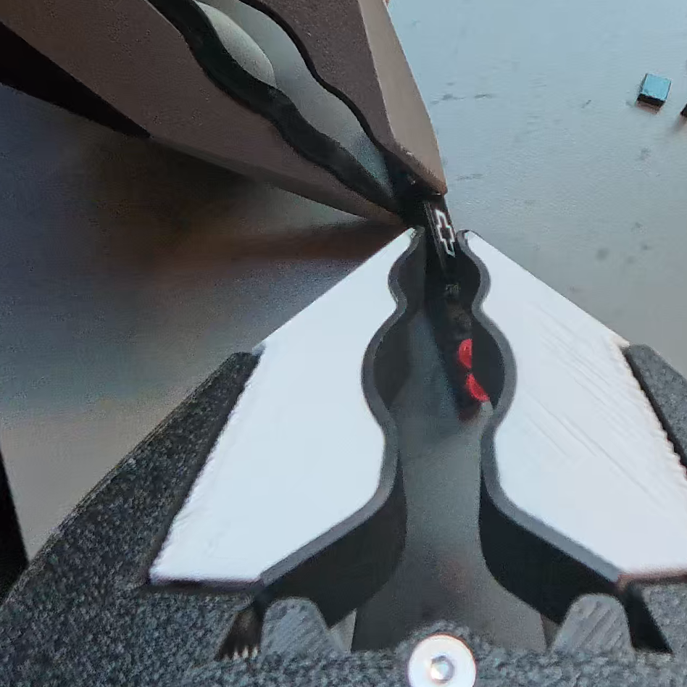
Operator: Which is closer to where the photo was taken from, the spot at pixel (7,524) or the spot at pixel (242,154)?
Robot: spot at pixel (242,154)
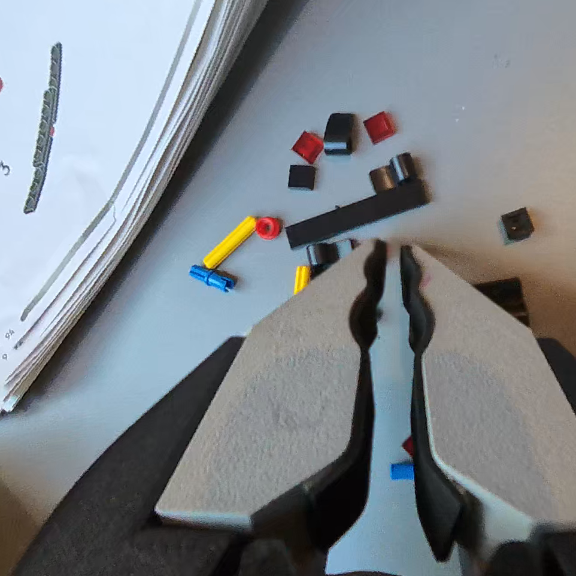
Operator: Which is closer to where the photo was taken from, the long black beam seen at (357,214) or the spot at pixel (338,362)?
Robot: spot at pixel (338,362)
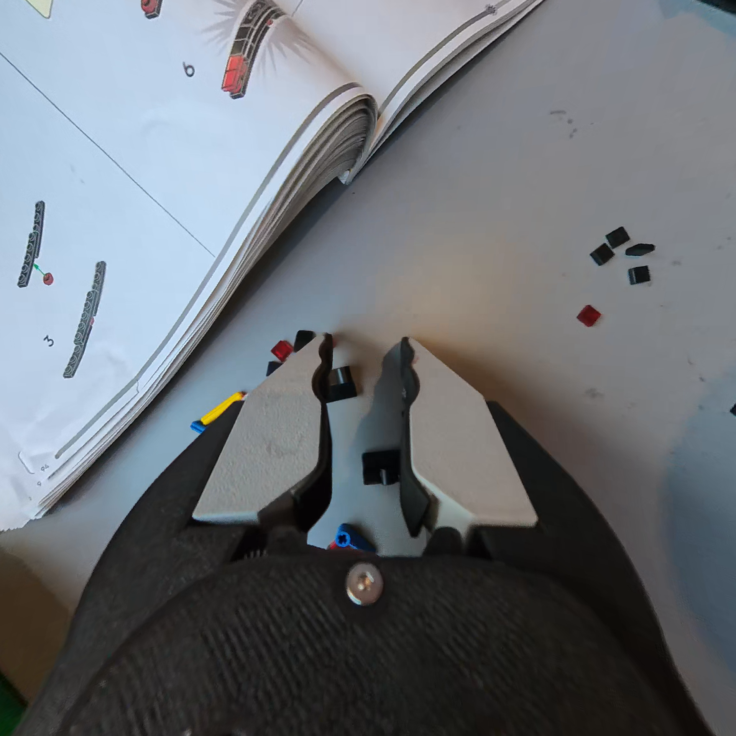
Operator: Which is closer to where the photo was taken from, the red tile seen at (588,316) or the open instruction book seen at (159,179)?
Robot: open instruction book
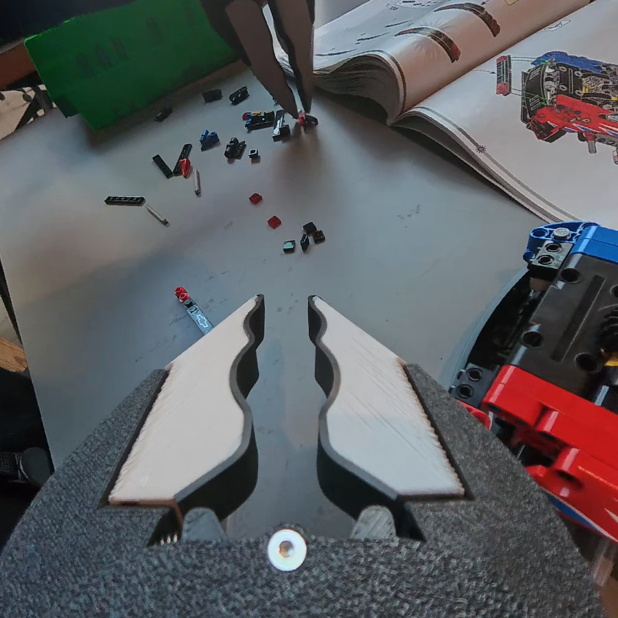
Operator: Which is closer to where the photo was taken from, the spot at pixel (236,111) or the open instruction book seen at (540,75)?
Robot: open instruction book seen at (540,75)
